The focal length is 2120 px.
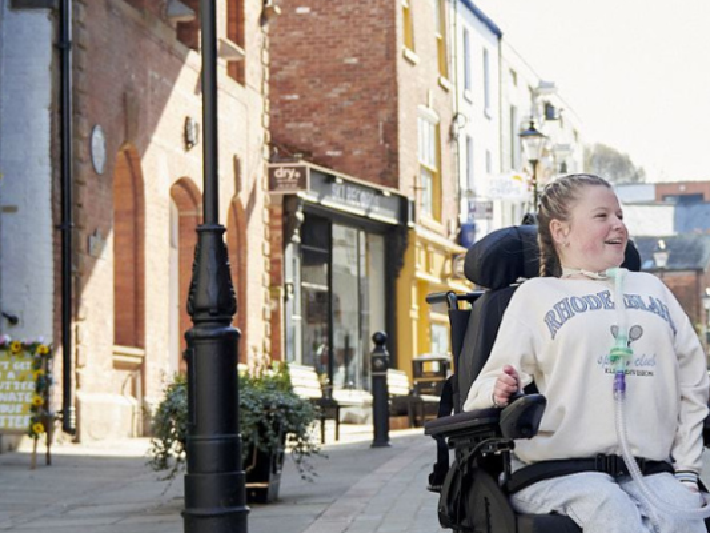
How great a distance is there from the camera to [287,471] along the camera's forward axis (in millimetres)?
15387

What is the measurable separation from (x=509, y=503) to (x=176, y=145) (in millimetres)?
18921

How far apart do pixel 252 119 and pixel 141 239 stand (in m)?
4.91

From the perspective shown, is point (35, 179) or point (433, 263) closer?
point (35, 179)

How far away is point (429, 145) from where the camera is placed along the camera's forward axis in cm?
4010

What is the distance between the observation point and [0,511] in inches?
446

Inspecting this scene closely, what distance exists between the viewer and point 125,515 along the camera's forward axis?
10993 millimetres

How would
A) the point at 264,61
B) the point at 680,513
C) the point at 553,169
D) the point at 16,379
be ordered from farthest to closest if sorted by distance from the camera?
the point at 553,169 > the point at 264,61 > the point at 16,379 > the point at 680,513

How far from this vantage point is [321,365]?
109 ft

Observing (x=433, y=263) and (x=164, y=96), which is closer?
(x=164, y=96)

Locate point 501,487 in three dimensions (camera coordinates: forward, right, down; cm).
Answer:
(477, 33, 50)

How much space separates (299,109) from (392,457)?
21.5 m

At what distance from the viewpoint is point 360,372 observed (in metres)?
35.4

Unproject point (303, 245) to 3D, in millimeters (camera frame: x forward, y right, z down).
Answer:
(32704, -795, -317)

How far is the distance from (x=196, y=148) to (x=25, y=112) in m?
5.86

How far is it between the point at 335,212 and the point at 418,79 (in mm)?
6058

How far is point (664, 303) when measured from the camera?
4.74m

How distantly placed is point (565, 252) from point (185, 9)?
60.1 feet

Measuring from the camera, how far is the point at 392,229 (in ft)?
120

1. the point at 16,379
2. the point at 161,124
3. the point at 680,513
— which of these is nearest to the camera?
the point at 680,513

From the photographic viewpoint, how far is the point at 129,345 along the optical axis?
22.1 meters

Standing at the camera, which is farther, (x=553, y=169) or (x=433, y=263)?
(x=553, y=169)

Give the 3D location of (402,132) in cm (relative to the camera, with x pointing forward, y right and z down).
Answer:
(3735, 85, -236)
